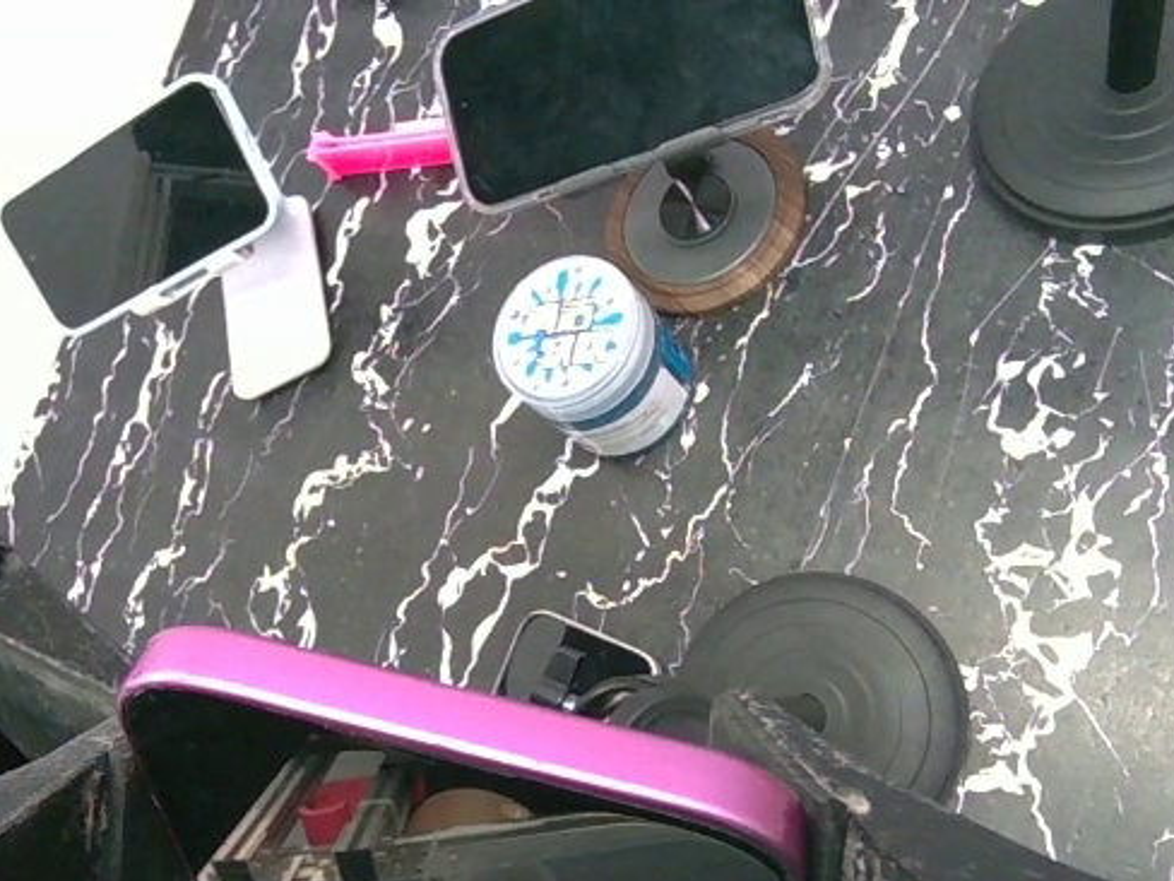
- In this photo, which way must the pink marker at 378,150 travel vertically to reach the blue-and-white tin at 593,355: up or down?
- Down.
- The pink marker at 378,150: which way does the blue-and-white tin at 593,355 have to move to get there, right or left?
- Left.
- Is the blue-and-white tin at 593,355 too wide for the fingers, given they open to 38 mm?
- Yes.
